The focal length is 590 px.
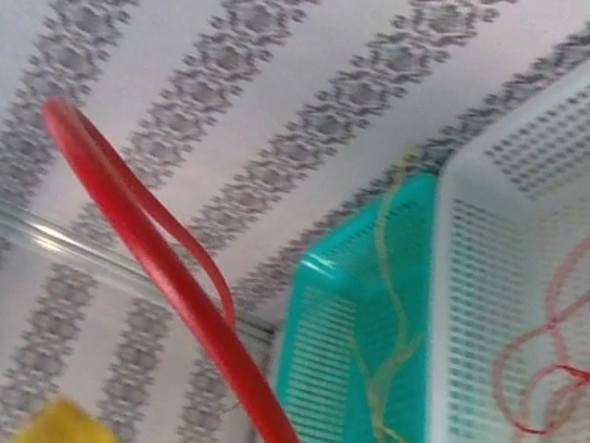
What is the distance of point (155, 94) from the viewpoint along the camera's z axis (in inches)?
27.29

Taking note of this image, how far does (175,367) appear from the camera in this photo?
3.132 ft

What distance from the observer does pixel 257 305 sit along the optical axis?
1.03 meters

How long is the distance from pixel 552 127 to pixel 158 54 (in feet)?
1.34

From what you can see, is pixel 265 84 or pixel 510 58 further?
pixel 265 84

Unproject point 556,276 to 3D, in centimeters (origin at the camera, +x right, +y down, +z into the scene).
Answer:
(25.2, 5.3, 55.4)

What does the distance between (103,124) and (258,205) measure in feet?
0.73

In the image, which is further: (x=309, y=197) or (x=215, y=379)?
(x=215, y=379)

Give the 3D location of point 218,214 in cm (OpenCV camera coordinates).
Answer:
(-10.9, -0.9, 84.6)

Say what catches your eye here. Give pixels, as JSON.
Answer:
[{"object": "yellow cable", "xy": [380, 373]}, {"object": "red cable", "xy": [179, 275]}]

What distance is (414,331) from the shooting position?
2.258ft

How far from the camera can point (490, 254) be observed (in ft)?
1.91

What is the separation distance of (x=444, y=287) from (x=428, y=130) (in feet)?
0.69

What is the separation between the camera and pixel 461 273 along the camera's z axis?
0.55 meters

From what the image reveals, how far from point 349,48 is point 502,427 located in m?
0.39

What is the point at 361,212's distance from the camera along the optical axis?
2.369ft

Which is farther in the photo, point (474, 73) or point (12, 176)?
point (12, 176)

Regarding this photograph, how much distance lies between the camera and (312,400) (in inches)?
27.91
